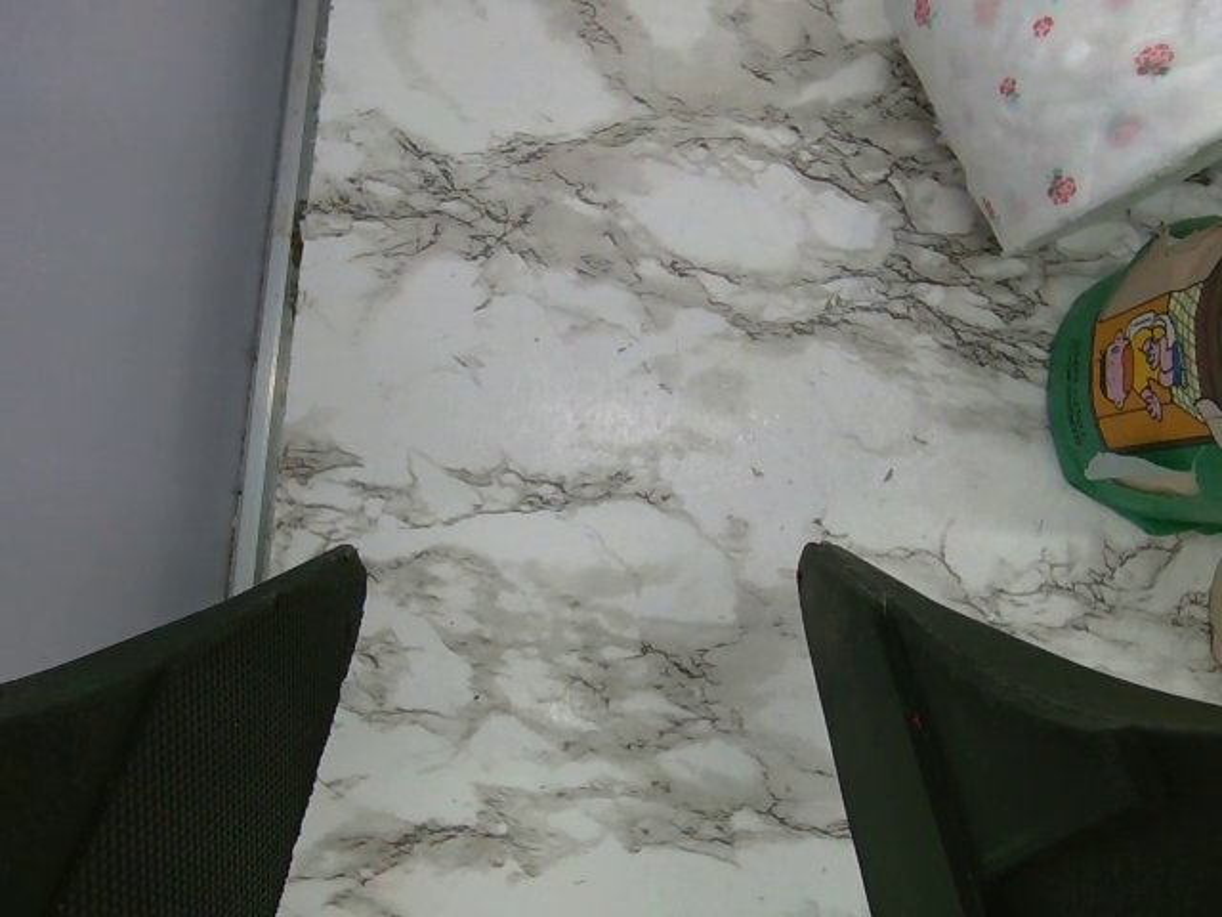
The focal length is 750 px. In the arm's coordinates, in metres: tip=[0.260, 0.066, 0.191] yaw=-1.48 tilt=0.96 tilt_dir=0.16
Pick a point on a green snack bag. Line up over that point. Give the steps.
Green snack bag: at (1135, 373)
Where the gripper would land: (640, 546)
Gap right in the picture ~ 0.170 m
Gap up in the picture ~ 0.058 m
Picture right, in the arm's axes = (cos(yaw), sin(yaw)) = (cos(-1.48), sin(-1.48)) = (0.091, -0.996)
Picture up, in the arm's axes = (-sin(yaw), cos(yaw)) = (0.996, 0.091)
Move = gap right * picture right + gap up * picture up = 0.170 * (0.091, -0.996) + 0.058 * (0.996, 0.091) = (0.073, -0.164) m
Goal = tip + move = (0.260, 0.066) + (0.073, -0.164) = (0.333, -0.098) m
Length of the move = sqrt(0.073**2 + (-0.164)**2) = 0.180 m
Already lined up (within 0.02 m)? 0.180 >= 0.02, so no
